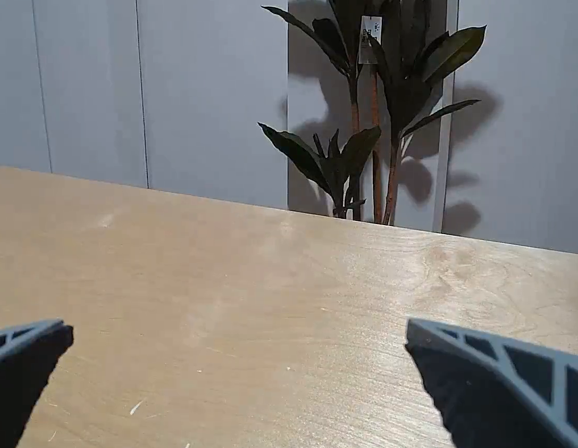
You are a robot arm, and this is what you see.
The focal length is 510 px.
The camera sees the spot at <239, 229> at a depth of 24.6 inches.
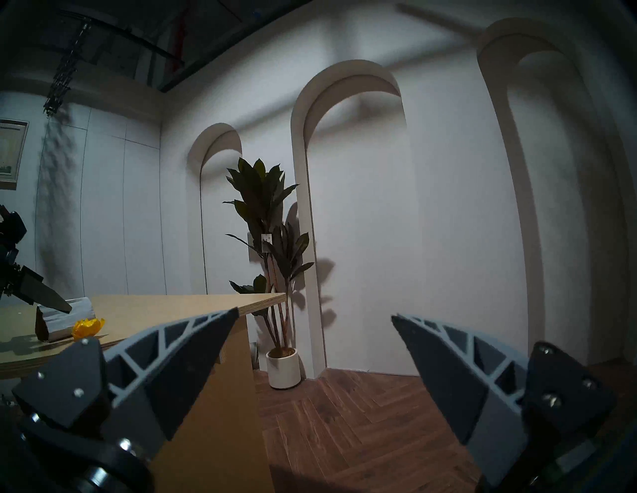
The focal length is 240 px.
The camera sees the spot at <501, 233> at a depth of 44.8 inches.
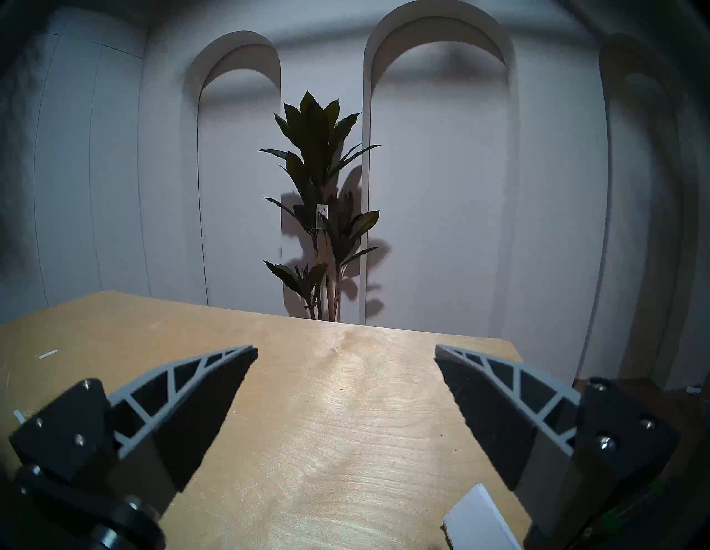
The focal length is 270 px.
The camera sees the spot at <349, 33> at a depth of 51.1 inches.
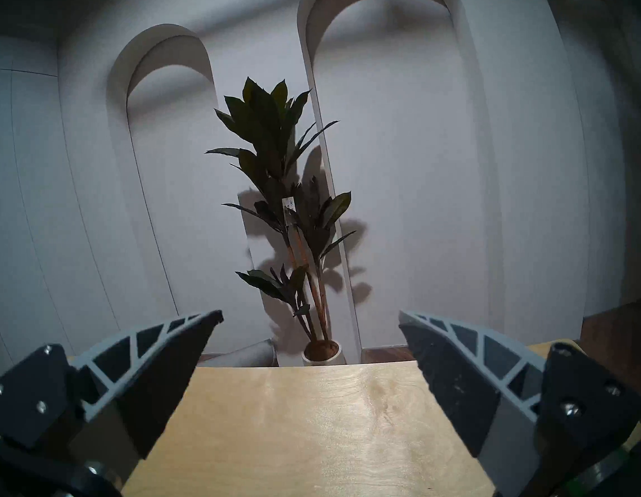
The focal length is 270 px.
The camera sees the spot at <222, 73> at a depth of 50.8 inches.
